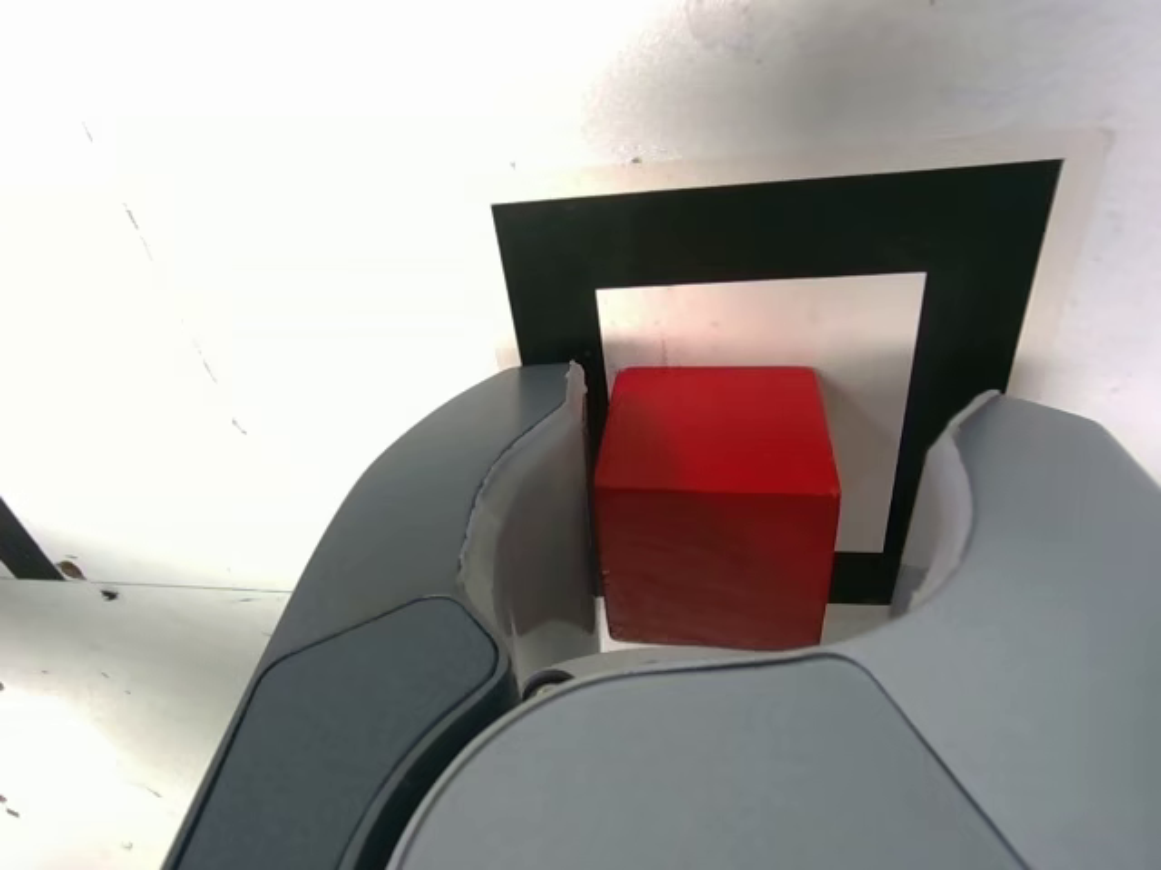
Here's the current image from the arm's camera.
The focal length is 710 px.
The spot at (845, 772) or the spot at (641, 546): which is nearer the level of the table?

the spot at (641, 546)

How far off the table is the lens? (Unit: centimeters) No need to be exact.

roughly 13 centimetres

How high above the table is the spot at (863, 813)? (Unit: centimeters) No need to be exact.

roughly 10 centimetres

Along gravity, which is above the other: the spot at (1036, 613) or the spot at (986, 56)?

the spot at (1036, 613)

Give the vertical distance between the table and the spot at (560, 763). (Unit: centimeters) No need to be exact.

roughly 10 centimetres

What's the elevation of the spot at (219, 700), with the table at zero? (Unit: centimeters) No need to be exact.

roughly 0 centimetres

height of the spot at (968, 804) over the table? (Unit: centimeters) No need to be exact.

roughly 10 centimetres

